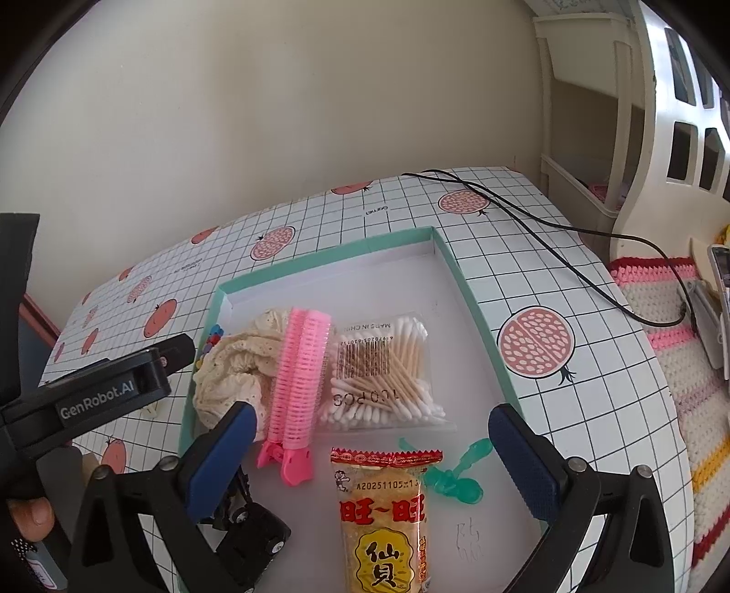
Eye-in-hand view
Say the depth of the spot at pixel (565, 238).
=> 23.8 centimetres
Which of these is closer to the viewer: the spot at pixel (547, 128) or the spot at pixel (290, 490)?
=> the spot at pixel (290, 490)
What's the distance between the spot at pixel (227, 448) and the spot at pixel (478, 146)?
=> 51.2 centimetres
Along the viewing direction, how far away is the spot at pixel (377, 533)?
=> 10.0 centimetres
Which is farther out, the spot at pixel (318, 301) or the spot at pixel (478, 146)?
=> the spot at pixel (478, 146)
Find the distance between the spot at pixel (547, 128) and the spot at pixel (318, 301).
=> 46.8 centimetres
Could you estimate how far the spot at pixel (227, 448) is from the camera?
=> 7.7 centimetres
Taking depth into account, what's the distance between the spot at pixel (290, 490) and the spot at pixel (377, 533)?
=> 7.7 centimetres
